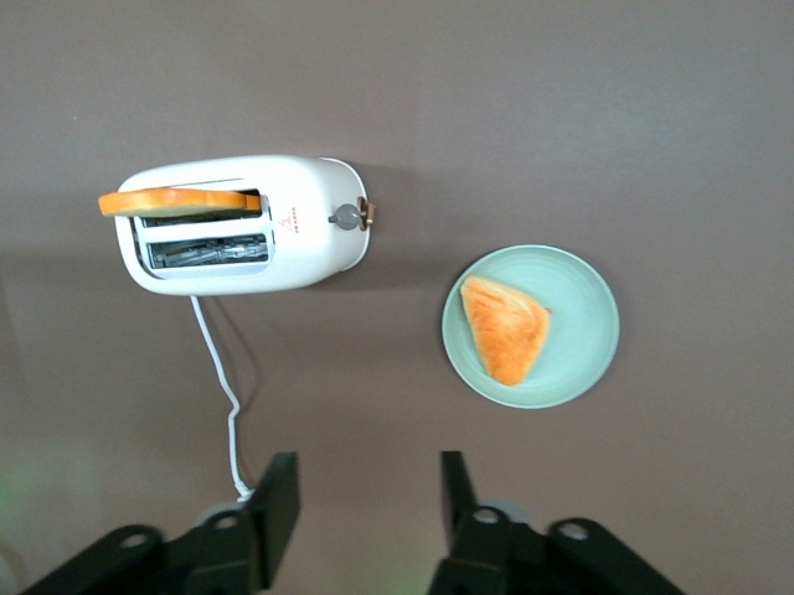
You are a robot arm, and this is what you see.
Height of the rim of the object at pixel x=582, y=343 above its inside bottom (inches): 0.4
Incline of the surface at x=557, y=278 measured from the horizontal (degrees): 3
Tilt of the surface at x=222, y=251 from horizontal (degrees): 3
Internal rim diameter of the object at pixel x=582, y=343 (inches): 7.2
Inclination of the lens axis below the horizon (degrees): 73
